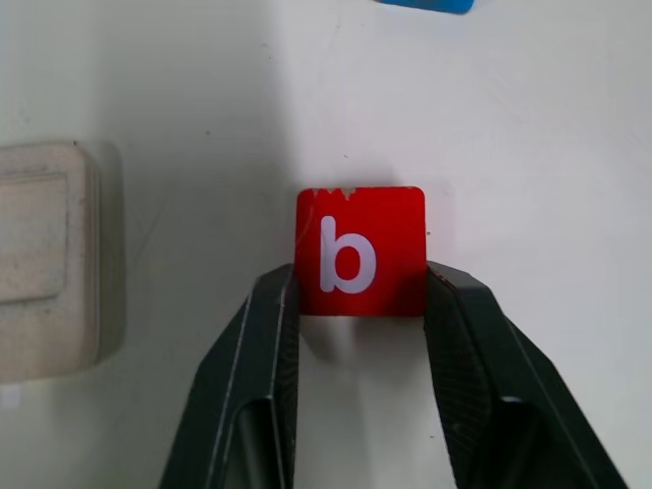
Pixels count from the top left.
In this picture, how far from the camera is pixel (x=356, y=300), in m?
0.094 metres.
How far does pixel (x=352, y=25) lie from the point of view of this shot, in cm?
Approximately 13.5 centimetres.
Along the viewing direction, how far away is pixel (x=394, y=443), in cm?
Estimated at 10.7 centimetres.
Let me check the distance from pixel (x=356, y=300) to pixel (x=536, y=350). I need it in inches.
1.6 inches
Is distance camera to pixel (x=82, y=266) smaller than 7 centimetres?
no
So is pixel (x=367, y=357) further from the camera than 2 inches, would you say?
yes
